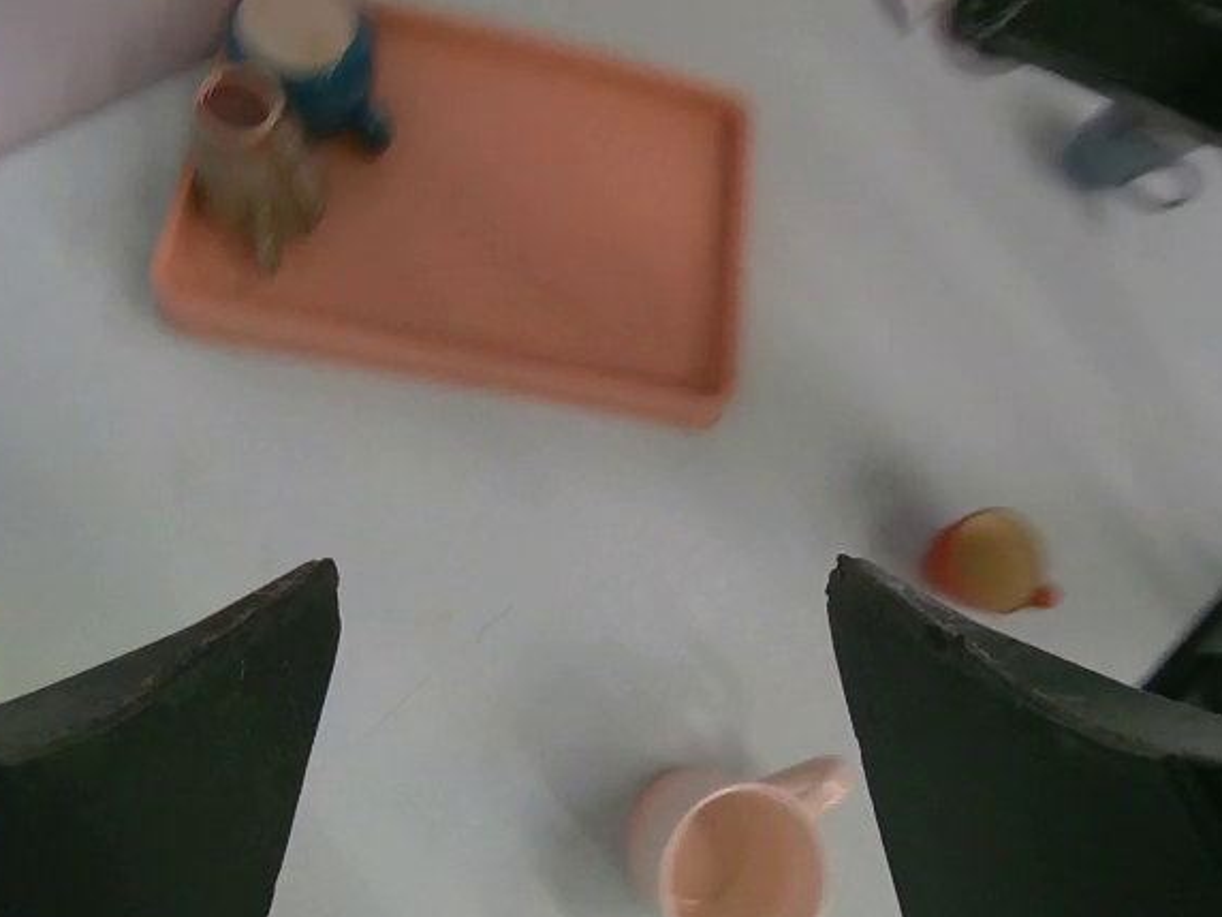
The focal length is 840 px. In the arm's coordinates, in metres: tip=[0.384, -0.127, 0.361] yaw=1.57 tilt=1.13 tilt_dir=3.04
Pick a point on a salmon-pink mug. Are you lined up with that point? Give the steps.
Salmon-pink mug: pixel (725, 847)
Where the gripper would land, going straight down: (475, 649)
Error right in the image ≈ 0.138 m
Error up in the image ≈ -0.110 m
Image right, in the arm's axes = (cos(yaw), sin(yaw)) = (cos(1.57), sin(1.57)) = (0.001, 1.000)
Image up, in the arm's axes = (-sin(yaw), cos(yaw)) = (-1.000, 0.001)
Move = error right × image right + error up × image up = 0.138 × (0.001, 1.000) + (-0.110) × (-1.000, 0.001) = (0.110, 0.138) m
Goal = tip + move = (0.384, -0.127) + (0.110, 0.138) = (0.494, 0.011) m
Length of the move = √(0.110² + 0.138²) = 0.176 m
Lined up (within 0.02 m)? 0.176 ≥ 0.02, so no
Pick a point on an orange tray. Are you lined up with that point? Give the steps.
Orange tray: pixel (539, 242)
Where the gripper would land, going straight down: (475, 649)
Error right in the image ≈ 0.035 m
Error up in the image ≈ 0.255 m
Image right, in the arm's axes = (cos(yaw), sin(yaw)) = (cos(1.57), sin(1.57)) = (0.001, 1.000)
Image up, in the arm's axes = (-sin(yaw), cos(yaw)) = (-1.000, 0.001)
Move = error right × image right + error up × image up = 0.035 × (0.001, 1.000) + 0.255 × (-1.000, 0.001) = (-0.255, 0.035) m
Goal = tip + move = (0.384, -0.127) + (-0.255, 0.035) = (0.129, -0.092) m
Length of the move = √((-0.255)² + 0.035²) = 0.257 m
Lined up (within 0.02 m)? 0.257 ≥ 0.02, so no
